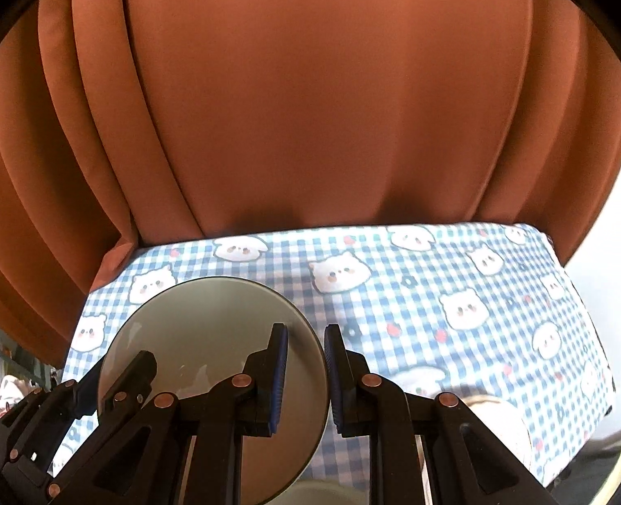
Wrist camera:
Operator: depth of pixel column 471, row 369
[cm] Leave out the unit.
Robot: 28.5
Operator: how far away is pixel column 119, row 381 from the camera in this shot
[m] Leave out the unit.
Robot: 0.095
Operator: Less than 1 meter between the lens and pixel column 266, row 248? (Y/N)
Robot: Y.
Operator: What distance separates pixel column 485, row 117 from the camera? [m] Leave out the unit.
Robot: 0.314
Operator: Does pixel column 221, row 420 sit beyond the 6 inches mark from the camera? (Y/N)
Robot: N.
